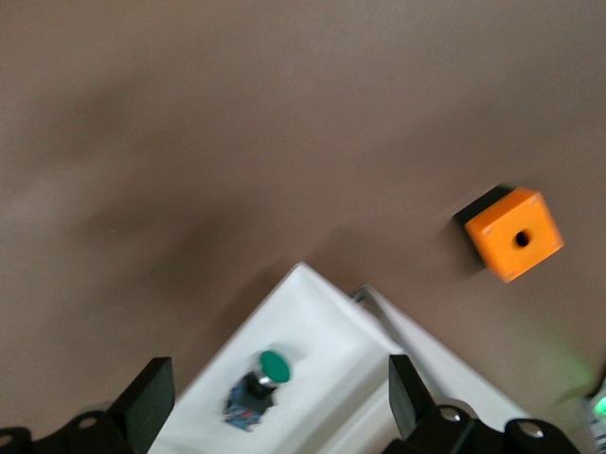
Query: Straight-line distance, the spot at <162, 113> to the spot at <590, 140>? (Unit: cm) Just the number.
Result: 50.4
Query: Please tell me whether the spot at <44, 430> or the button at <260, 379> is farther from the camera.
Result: spot at <44, 430>
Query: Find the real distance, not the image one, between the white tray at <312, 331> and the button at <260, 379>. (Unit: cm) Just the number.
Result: 7.6
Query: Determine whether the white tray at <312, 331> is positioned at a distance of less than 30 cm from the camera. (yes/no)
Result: no
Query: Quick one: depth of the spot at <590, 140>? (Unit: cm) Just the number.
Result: 44.6
